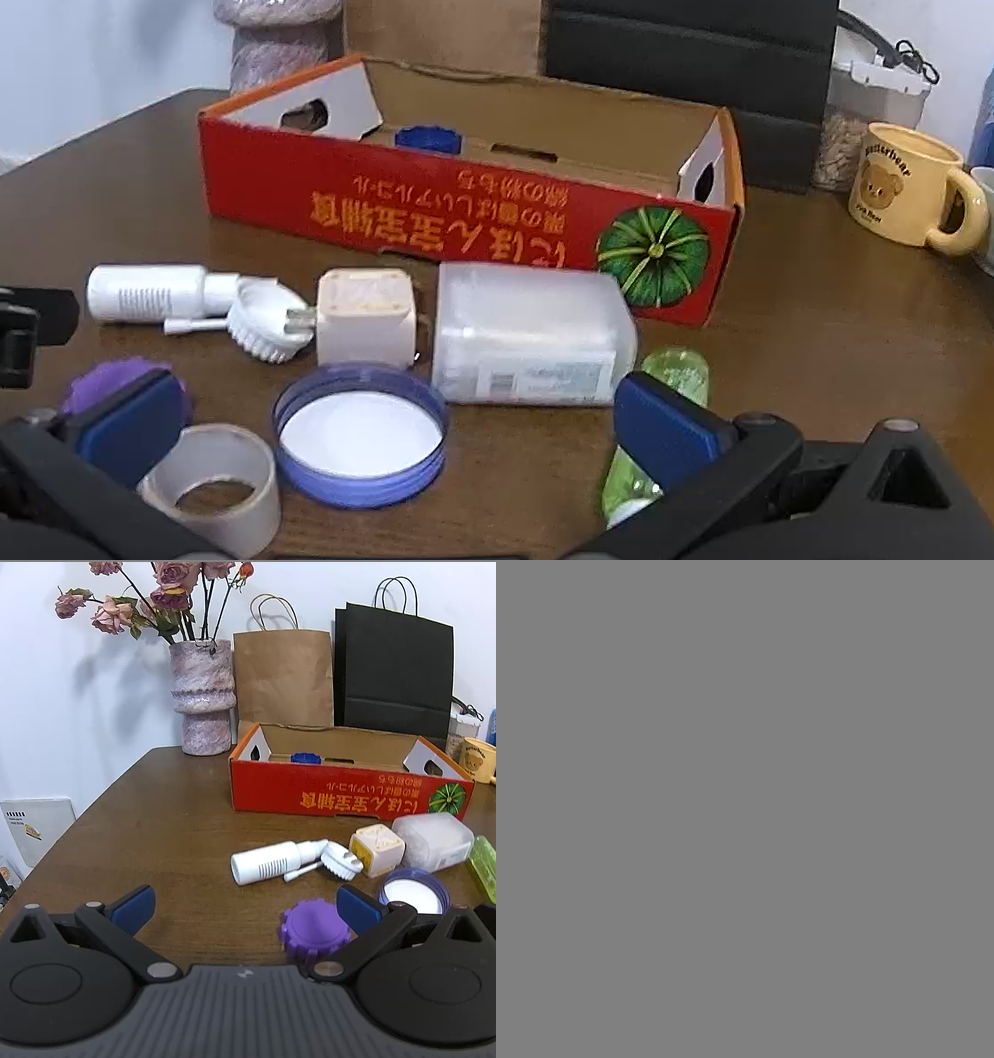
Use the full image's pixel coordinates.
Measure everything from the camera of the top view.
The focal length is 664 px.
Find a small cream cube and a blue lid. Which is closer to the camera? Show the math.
Small cream cube: pixel (366, 313), depth ≈ 28.5 cm
Blue lid: pixel (360, 431), depth ≈ 25.4 cm
Depths: 25.4 < 28.5
Closer: blue lid
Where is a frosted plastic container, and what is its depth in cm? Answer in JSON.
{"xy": [529, 334], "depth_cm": 26.2}
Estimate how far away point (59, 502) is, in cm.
6.4
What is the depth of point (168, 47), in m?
0.816
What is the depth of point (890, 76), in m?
0.455
